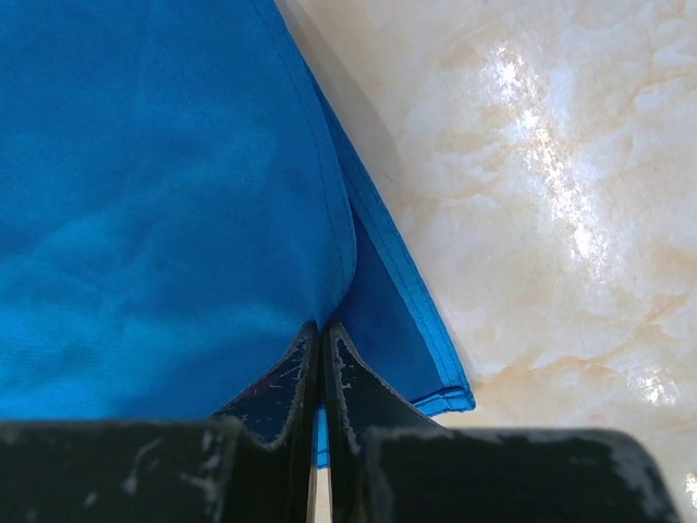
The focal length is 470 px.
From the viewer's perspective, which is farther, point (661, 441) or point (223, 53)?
point (661, 441)

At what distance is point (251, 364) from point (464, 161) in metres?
0.104

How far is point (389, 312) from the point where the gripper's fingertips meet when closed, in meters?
0.025

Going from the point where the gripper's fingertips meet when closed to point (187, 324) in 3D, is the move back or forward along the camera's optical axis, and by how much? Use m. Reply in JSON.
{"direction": "forward", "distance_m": 0.025}

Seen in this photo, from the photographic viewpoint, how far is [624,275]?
0.148 m

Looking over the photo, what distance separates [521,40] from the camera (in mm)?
127

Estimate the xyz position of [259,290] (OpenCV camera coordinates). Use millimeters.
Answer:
(-31, 10, 163)

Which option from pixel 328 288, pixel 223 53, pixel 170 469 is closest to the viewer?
pixel 170 469

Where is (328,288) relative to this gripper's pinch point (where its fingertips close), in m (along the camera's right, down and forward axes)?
(0.001, -0.013, 0.006)

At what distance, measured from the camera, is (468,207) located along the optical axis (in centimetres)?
14.6

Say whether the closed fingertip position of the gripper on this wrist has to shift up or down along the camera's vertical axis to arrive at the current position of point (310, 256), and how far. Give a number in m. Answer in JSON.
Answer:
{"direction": "up", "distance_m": 0.023}

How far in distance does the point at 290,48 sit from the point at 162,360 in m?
0.125

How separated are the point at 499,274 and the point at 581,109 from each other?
0.053 m

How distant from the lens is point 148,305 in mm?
173

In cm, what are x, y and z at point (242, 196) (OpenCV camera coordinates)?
(-3.4, -2.1, 15.1)

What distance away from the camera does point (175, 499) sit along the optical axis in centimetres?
2.9

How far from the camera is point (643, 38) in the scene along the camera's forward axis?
0.123 meters

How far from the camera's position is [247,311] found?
0.167 meters

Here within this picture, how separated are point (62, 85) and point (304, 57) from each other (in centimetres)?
7.7

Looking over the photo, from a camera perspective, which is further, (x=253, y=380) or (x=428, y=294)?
(x=253, y=380)

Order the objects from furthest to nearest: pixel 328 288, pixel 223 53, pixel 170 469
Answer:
pixel 328 288
pixel 223 53
pixel 170 469

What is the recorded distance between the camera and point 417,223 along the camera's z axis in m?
0.151

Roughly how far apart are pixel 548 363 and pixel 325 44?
4.97 inches

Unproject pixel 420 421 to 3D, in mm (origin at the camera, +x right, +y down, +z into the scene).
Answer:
(12, 26, 76)

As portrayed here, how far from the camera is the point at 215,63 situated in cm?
13.6

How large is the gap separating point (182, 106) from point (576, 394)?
0.534ft
